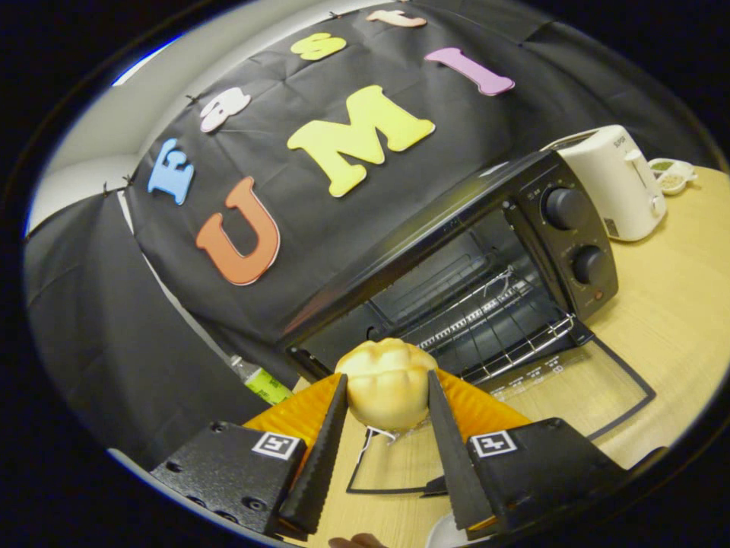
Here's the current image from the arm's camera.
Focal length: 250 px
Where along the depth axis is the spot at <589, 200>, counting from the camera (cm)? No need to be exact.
Roughly 13 centimeters from the viewpoint.
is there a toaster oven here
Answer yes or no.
Yes.
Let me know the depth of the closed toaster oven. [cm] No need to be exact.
I don't see the closed toaster oven anywhere in the frame.
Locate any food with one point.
<386, 384>
